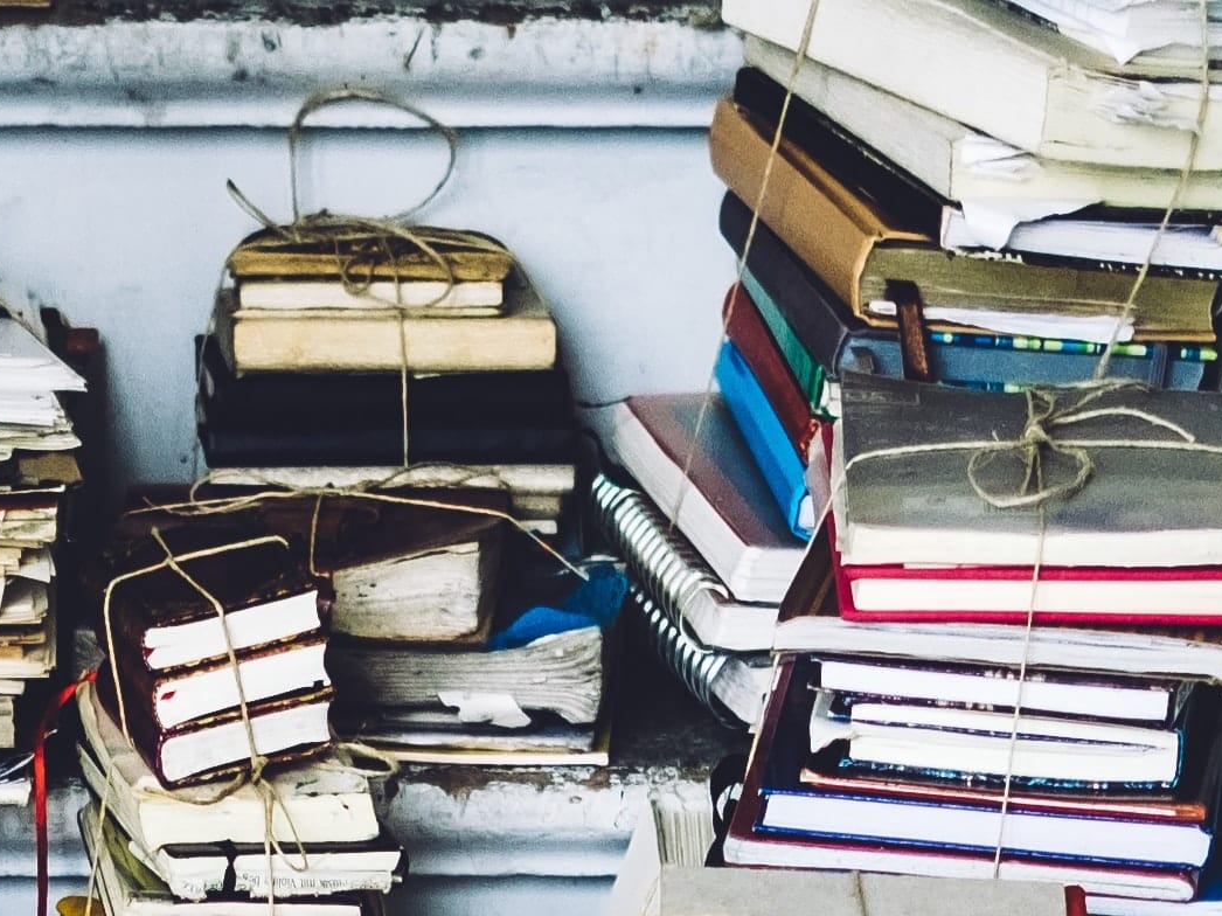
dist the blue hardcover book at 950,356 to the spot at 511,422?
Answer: 0.8 feet
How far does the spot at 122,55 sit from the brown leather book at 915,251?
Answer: 1.5 feet
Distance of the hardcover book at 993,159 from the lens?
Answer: 4.7 feet
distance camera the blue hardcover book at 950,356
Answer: 5.0 feet
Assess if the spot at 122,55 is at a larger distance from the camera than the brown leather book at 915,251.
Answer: Yes
